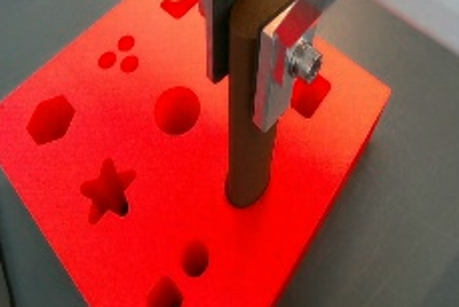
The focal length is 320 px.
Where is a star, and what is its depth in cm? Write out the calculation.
Location: (107, 189)
Opposite edges: (86, 194), (128, 184)
Size in the image = √((128 − 86)² + (194 − 184)²) = 43 px
Real size ≈ 2.9 cm
Depth = focal length × real size ÷ size in the image = 320 × 2.9 ÷ 43 = 21.6 cm
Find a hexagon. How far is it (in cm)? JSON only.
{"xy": [51, 117], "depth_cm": 25.1}
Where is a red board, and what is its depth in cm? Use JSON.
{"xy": [95, 103], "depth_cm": 24.2}
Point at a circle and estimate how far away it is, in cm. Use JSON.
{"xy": [179, 109], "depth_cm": 26.1}
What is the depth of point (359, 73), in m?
0.25
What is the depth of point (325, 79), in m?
0.25
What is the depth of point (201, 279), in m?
0.18
